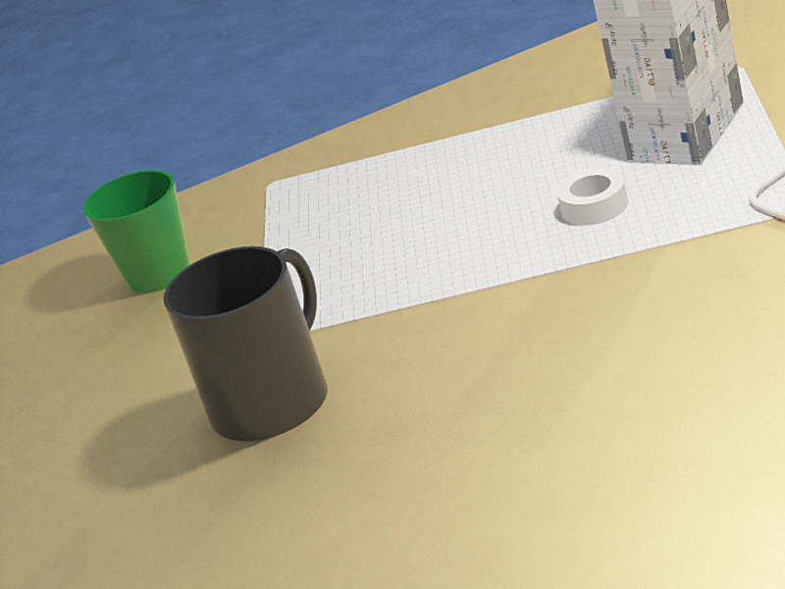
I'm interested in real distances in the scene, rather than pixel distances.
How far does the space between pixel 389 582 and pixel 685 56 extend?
0.496 meters

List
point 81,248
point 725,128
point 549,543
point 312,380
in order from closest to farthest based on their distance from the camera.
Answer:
1. point 549,543
2. point 312,380
3. point 725,128
4. point 81,248

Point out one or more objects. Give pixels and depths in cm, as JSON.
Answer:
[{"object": "mug", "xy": [250, 344], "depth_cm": 120.4}]

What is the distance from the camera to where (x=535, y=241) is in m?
1.367

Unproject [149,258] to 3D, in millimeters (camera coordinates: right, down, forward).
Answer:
(-192, -28, 1433)

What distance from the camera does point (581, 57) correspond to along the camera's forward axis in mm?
1614

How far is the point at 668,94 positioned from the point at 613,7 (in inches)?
3.15

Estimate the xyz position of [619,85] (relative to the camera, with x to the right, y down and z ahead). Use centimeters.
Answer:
(17.5, -16.1, 139.2)

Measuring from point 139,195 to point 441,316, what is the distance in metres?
0.305

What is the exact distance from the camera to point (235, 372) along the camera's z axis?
1214mm

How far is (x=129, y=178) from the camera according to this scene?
146.8 cm

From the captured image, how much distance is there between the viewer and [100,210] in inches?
57.47

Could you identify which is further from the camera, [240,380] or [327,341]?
[327,341]

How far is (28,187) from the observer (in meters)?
3.292

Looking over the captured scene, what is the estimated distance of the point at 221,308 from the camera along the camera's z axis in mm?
1281

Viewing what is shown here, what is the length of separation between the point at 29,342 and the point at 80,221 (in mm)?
1712

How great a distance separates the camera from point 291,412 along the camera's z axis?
1239mm

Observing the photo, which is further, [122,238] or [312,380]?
[122,238]
